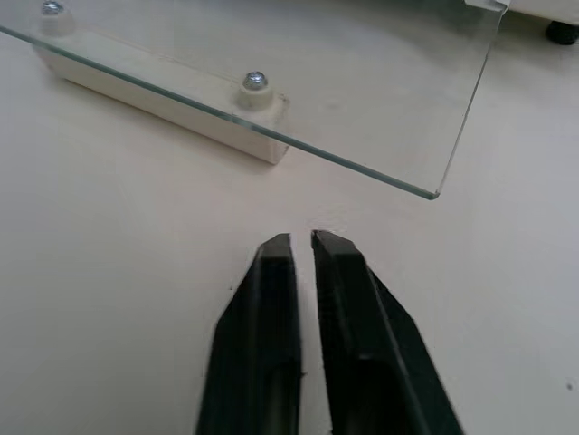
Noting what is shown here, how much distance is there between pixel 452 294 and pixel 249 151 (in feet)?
0.291

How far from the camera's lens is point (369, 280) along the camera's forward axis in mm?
71

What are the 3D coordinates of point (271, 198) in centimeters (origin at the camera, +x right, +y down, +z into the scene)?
(-0.5, -0.7, 13.2)

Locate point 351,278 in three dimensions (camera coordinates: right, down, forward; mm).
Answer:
(13, 12, 70)

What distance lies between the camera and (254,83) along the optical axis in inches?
4.96

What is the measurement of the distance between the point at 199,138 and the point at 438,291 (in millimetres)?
107

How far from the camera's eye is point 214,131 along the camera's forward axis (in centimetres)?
14.2

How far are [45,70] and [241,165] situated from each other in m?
0.112

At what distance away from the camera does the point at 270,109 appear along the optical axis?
131 mm

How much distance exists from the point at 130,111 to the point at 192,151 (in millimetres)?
38

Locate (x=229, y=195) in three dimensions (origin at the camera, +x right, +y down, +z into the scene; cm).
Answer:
(-2.1, -0.8, 13.3)

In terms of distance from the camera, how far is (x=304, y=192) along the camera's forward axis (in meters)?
0.133

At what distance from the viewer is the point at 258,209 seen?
5.09 inches

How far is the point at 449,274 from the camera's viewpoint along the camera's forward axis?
115 millimetres

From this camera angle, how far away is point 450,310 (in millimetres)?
110

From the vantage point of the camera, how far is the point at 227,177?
0.138 meters

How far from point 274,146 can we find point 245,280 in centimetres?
7.1
